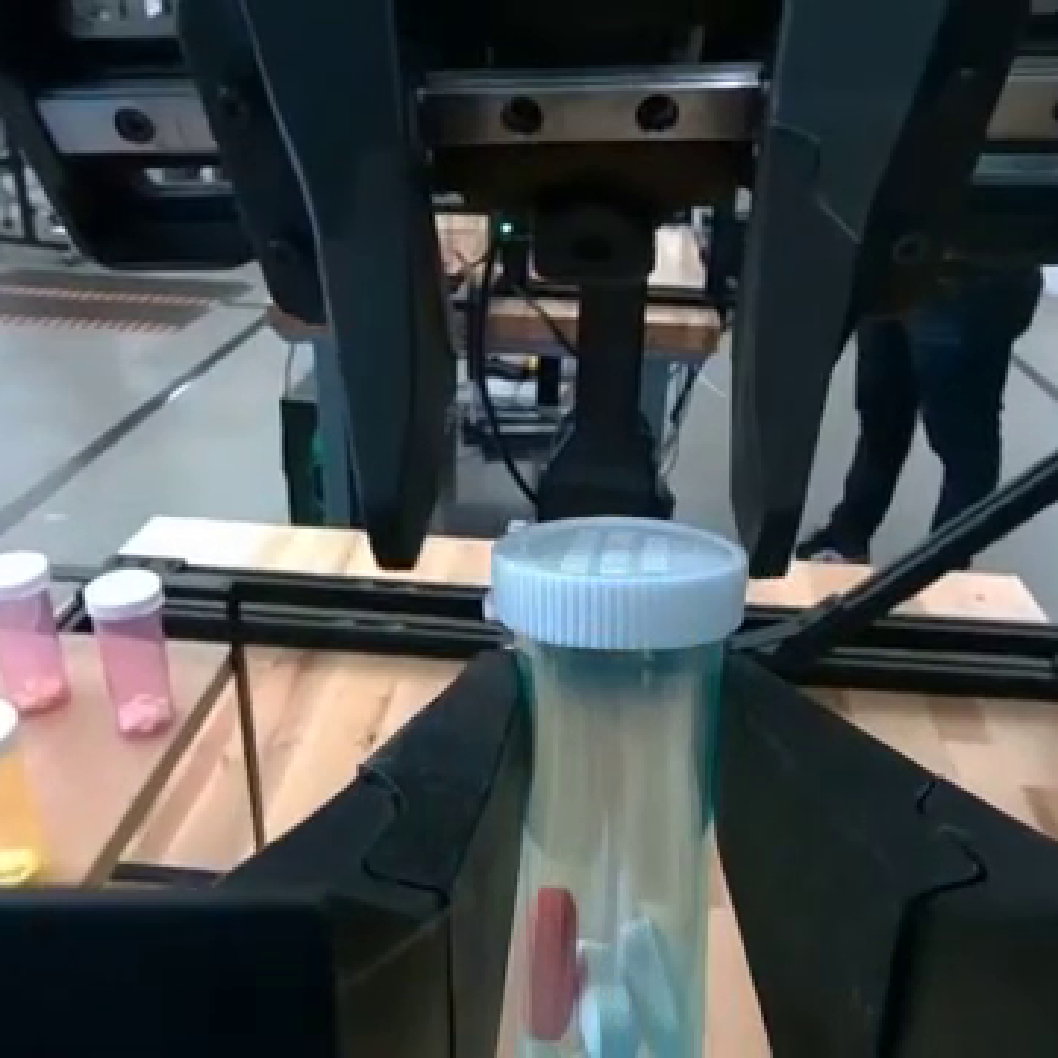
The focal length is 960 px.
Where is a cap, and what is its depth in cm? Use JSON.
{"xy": [606, 583], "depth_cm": 9.5}
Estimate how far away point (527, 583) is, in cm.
9.9
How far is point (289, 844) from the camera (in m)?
0.06
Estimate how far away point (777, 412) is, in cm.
11.7
